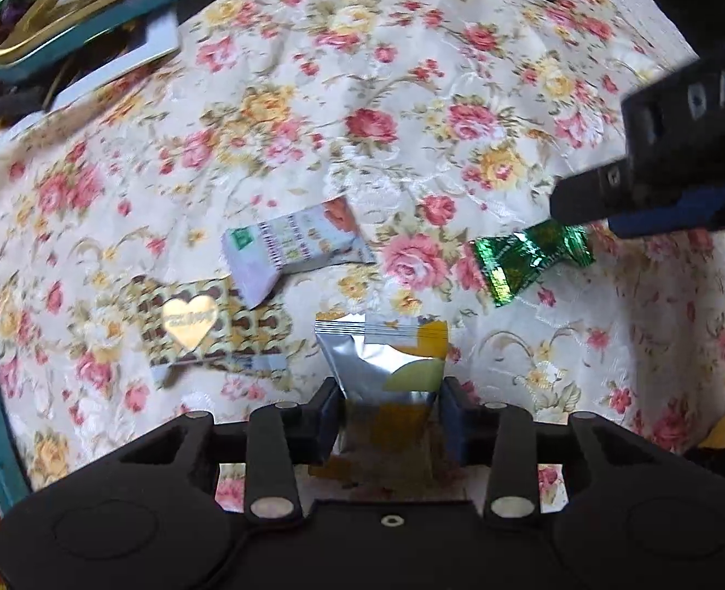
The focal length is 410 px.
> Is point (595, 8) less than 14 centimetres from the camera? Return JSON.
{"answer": false}
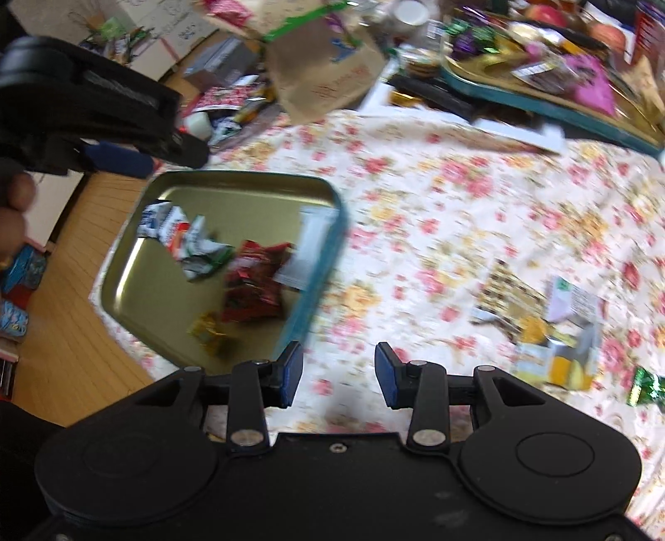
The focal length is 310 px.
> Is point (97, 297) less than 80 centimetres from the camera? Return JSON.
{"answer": true}
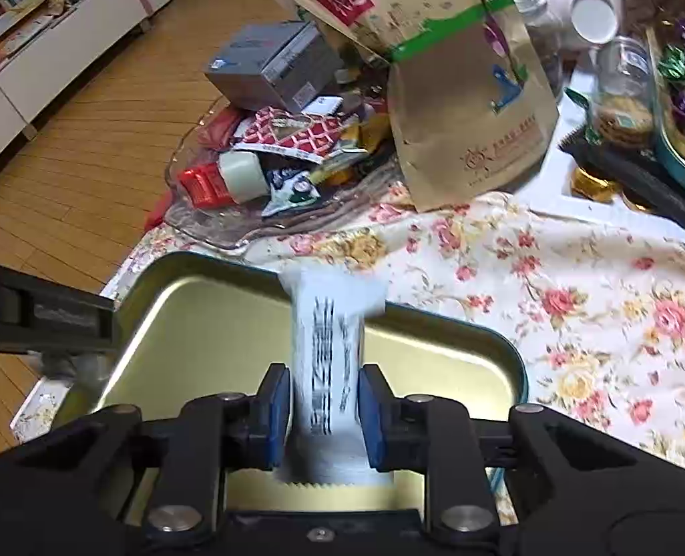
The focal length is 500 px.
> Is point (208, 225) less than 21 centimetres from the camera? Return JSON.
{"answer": false}
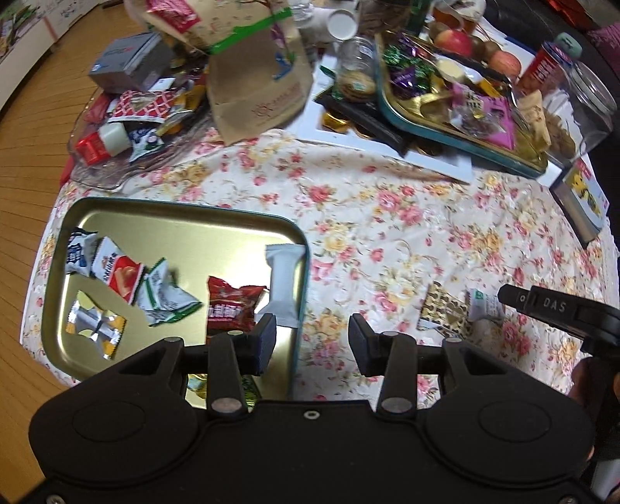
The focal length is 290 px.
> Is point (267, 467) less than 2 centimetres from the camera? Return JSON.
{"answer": false}
